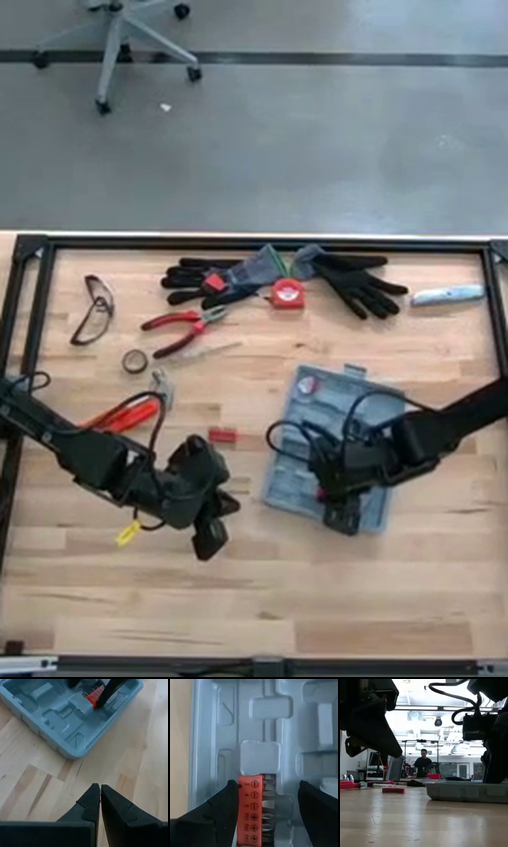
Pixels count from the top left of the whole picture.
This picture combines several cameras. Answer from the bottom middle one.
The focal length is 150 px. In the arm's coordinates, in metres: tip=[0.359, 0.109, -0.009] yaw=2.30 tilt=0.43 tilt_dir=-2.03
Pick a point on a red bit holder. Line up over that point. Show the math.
Red bit holder: at (250, 814)
Going straight down, the gripper lands at: (270, 789)
Gap right in the image ≈ -0.012 m
Gap up in the image ≈ -0.015 m
Image right, in the arm's axes = (cos(yaw), sin(yaw)) = (cos(2.30), sin(2.30)) = (-0.666, 0.746)
Image up, in the arm's axes = (-sin(yaw), cos(yaw)) = (-0.746, -0.666)
Move = gap right × image right + gap up × image up = -0.012 × (-0.666, 0.746) + (-0.015) × (-0.746, -0.666) = (0.019, 0.001) m
Target = tip + move = (0.359, 0.109) + (0.019, 0.001) = (0.378, 0.110) m
Distance to move = √(0.019² + 0.001²) = 0.019 m
Lined up to begin with (within 0.02 m)? 0.019 < 0.02, so yes
